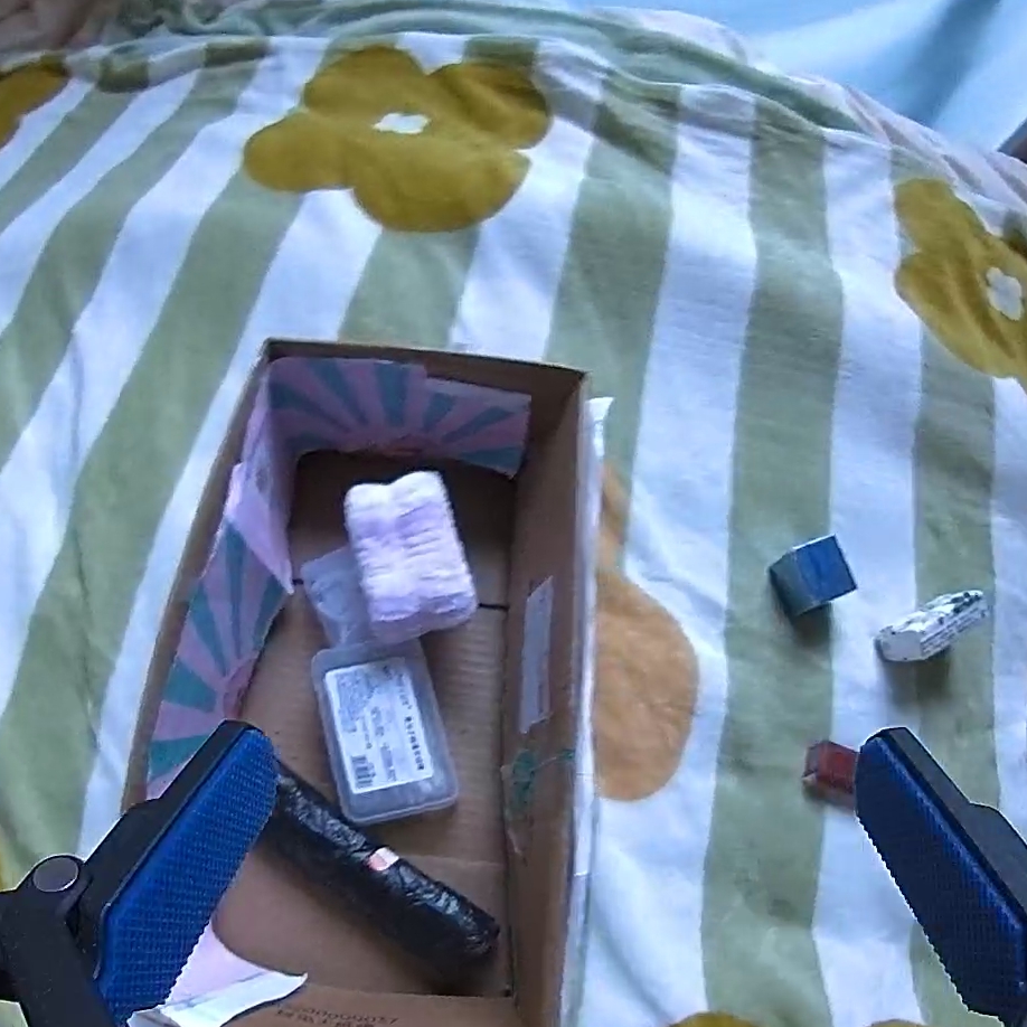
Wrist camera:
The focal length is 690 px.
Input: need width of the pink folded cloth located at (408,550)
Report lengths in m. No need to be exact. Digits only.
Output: 0.05
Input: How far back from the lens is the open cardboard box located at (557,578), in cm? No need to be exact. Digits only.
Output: 31
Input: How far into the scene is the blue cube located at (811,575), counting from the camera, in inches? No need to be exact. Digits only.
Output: 16
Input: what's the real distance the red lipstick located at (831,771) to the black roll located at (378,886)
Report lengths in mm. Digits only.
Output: 254
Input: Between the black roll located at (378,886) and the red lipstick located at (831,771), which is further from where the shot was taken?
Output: red lipstick
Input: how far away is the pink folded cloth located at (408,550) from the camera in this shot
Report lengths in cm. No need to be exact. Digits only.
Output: 32
